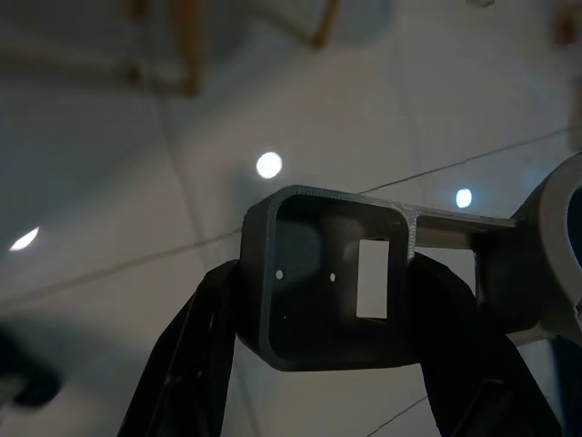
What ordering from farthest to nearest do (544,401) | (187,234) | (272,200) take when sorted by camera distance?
(187,234), (272,200), (544,401)

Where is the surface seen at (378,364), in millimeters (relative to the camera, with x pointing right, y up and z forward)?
(22, -38, 94)

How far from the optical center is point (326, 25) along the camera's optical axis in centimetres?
85.6

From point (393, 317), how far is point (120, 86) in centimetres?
86.4

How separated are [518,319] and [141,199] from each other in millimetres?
752

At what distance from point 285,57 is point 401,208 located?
0.845 meters

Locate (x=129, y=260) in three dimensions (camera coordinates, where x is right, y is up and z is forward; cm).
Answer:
(-31.8, -9.0, 71.9)

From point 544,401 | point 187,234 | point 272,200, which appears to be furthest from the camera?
point 187,234

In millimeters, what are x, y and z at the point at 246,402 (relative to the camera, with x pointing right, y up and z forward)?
(-97, -401, 784)

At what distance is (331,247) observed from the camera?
4.37 inches

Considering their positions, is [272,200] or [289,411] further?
[289,411]

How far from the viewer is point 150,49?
802 millimetres

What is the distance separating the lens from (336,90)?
35.64 inches

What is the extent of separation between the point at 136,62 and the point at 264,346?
0.872m

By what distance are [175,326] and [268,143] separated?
0.774 meters

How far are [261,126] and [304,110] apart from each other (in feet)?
0.374

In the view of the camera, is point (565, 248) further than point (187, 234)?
No

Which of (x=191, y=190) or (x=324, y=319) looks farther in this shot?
(x=191, y=190)

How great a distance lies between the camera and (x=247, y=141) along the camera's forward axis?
0.815 meters

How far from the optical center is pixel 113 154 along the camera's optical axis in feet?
2.560

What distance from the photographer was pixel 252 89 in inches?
32.60

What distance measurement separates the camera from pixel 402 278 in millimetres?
98

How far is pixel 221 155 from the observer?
0.797m
